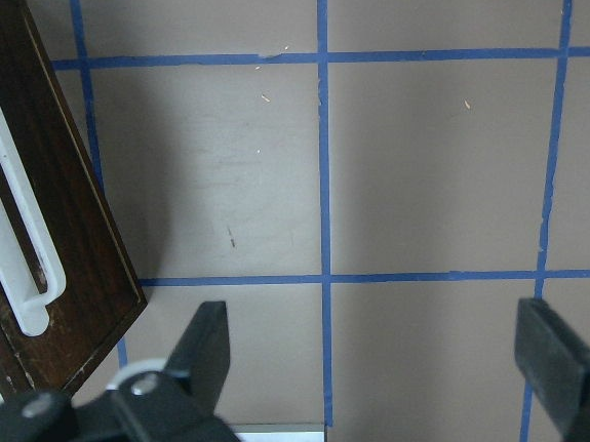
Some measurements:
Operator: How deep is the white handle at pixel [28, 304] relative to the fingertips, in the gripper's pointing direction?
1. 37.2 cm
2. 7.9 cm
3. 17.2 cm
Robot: 3
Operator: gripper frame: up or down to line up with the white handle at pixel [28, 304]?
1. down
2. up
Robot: 1
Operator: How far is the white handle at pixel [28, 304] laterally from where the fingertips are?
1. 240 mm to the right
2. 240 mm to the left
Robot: 2
